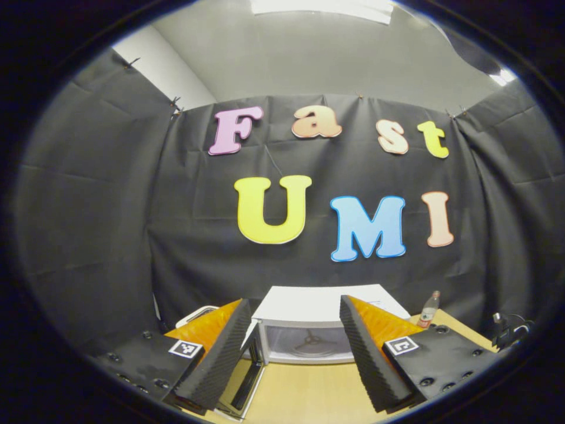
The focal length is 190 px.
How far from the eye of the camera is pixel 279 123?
0.915m

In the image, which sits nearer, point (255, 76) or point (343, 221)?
point (343, 221)

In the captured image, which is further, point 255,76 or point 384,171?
point 255,76

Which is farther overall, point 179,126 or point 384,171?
point 179,126

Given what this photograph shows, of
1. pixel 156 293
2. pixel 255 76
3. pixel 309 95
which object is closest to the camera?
pixel 156 293

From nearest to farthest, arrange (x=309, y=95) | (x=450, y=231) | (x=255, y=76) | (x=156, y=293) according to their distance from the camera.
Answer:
1. (x=450, y=231)
2. (x=156, y=293)
3. (x=309, y=95)
4. (x=255, y=76)

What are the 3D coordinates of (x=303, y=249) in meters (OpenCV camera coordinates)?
(0.089, 0.178, 0.771)

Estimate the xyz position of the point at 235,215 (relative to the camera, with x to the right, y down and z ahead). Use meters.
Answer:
(-0.213, 0.016, 0.824)

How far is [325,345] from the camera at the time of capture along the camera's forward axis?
47.0 centimetres

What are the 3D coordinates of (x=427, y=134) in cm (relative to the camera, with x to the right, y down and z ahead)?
(86.3, -54.0, 78.9)

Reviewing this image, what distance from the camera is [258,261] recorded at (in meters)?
0.770

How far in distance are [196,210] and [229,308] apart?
2.647 ft

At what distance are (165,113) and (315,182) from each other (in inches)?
42.86

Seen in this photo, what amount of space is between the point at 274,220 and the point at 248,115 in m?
0.715

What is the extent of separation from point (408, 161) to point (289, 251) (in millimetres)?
786

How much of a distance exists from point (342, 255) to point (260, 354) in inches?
21.63

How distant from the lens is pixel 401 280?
69.4 centimetres

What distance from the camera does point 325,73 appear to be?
167.4 centimetres

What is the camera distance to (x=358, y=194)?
2.601ft

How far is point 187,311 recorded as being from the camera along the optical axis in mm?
760

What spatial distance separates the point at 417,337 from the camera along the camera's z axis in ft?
0.187

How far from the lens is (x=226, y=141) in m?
0.932

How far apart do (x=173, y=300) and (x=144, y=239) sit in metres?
0.391
